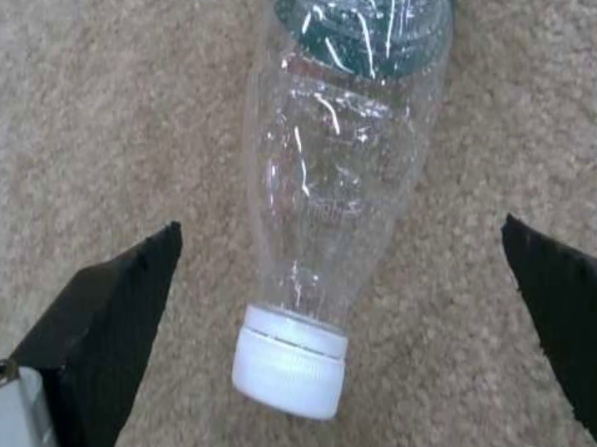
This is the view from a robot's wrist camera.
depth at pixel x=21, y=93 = 0.22 m.
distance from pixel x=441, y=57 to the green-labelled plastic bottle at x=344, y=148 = 0.04 m.
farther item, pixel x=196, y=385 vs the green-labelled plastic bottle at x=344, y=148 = Pixel x=196, y=385.
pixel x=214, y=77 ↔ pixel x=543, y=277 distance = 0.14 m.
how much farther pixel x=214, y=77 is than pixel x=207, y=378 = 0.03 m.
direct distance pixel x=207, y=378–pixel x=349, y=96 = 0.10 m.
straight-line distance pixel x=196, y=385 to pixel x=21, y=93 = 0.16 m.
